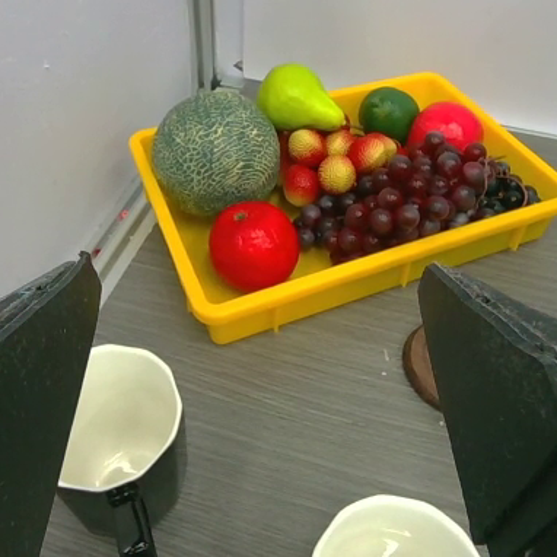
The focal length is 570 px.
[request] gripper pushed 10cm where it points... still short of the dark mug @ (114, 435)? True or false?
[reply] False.
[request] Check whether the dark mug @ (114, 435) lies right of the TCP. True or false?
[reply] False.
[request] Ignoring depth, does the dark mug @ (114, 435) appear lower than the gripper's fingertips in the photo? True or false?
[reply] True.
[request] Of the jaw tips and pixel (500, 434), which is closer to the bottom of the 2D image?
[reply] Pixel (500, 434).
